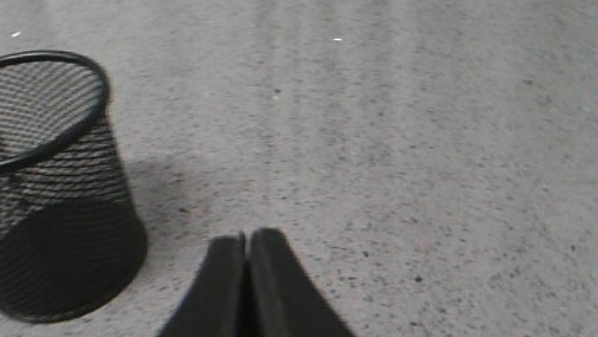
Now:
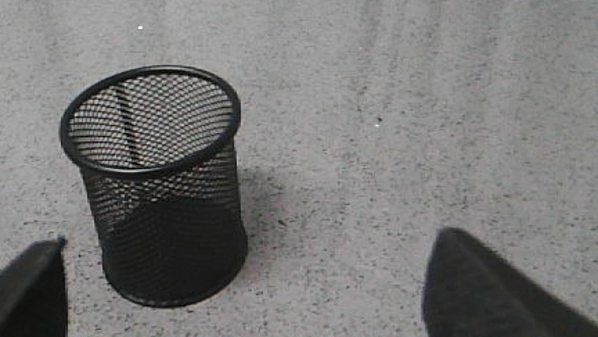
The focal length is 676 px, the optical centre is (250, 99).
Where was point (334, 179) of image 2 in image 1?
[235, 157]
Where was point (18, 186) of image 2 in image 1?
out of view
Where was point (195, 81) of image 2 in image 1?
[59, 65]
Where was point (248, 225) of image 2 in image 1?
[147, 218]
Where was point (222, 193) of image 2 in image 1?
[103, 182]
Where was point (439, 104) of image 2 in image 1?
[336, 68]
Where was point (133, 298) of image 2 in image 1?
[21, 317]
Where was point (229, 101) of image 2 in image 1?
[98, 81]
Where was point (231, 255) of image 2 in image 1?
[129, 253]
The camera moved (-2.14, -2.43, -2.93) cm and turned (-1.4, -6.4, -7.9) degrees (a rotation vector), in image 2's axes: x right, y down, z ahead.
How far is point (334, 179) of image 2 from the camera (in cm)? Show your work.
In image 1: (235, 157)
Lens distortion: small
With the camera's turn undone = (235, 157) rotated by (1.4, 6.4, 7.9) degrees = (304, 143)
Disparity in y = 143 - 179 = -36 px
Pixels from centre = 143 - 99 = 44 px
Depth = (focal length · move down - pixels from centre · move ahead) / disparity = (676 · (-2.43) - 44 · (-2.93)) / (-36) = (-1642.68 - (-128.92)) / (-36) = -1513.76 / (-36) = 42.0 cm
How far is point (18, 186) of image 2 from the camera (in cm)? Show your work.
In image 1: out of view, so can't triangulate
Depth ≈ 44.2 cm
